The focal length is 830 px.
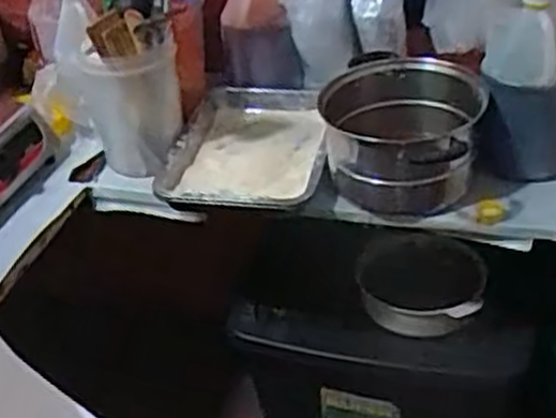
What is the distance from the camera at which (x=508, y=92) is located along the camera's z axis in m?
1.288

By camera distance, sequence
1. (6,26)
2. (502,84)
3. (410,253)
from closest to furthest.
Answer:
(502,84), (410,253), (6,26)

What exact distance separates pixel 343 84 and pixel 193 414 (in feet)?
2.247

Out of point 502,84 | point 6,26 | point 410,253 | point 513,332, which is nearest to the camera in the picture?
point 502,84

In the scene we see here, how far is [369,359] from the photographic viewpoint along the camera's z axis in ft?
4.821

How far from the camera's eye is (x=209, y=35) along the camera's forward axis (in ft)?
5.590

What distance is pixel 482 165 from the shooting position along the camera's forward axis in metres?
1.283

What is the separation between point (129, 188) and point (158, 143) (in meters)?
0.096

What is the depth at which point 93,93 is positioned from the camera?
142.0 centimetres

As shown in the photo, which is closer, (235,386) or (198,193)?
(198,193)

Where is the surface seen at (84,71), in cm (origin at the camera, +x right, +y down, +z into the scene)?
(-32.9, -23.4, 139.3)

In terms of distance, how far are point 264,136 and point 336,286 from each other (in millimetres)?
314

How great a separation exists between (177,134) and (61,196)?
0.740 feet

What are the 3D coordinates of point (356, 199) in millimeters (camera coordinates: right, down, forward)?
(125, -15, 1329)

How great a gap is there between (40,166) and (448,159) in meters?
0.692

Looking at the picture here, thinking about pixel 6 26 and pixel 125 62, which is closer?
pixel 125 62

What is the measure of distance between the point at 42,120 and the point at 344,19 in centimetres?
56.6

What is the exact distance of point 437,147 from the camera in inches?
46.27

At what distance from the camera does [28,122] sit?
1.408 m

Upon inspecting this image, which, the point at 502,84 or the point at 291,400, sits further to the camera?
the point at 291,400

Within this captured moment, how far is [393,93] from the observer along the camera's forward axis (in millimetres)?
1386

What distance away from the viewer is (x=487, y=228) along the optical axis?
1.239 m

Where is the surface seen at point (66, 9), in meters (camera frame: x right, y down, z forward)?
(-0.381, -0.361, 1.479)
